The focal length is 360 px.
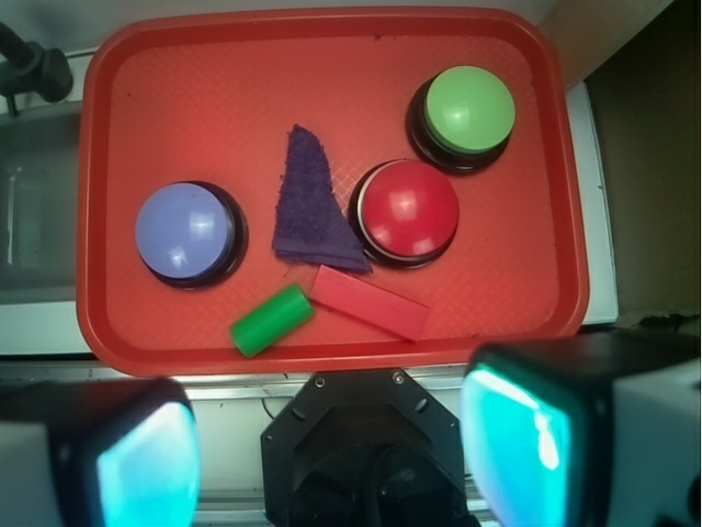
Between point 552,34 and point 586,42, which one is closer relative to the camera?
point 586,42

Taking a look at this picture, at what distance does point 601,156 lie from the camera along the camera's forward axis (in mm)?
317

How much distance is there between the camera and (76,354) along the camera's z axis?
293mm

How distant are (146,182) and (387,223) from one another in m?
0.207

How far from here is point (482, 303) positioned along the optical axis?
0.297 metres

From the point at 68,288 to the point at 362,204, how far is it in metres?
0.257

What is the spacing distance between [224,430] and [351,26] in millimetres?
364

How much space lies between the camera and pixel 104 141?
0.303 meters

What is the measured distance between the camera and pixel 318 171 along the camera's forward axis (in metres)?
0.290

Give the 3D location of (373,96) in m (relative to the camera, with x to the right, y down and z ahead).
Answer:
(0.035, -0.151, 0.314)

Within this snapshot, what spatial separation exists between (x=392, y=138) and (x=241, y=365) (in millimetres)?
224

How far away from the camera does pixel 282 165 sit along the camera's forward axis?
1.004ft

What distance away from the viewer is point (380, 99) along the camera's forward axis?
1.028 ft

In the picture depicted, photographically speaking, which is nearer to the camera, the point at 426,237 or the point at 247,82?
the point at 426,237

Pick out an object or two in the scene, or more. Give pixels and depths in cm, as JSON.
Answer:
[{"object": "green button", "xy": [471, 109], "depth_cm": 27.4}, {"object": "red block", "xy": [369, 302], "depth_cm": 28.1}, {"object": "purple cloth", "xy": [312, 209], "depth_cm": 28.8}, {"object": "red button", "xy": [407, 209], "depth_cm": 25.8}, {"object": "dark green cylinder", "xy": [271, 320], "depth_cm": 26.9}, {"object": "red tray", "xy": [196, 89], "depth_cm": 31.2}]

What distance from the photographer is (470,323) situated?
11.62 inches

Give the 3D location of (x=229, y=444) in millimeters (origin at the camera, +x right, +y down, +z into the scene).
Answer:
(-84, 143, 288)
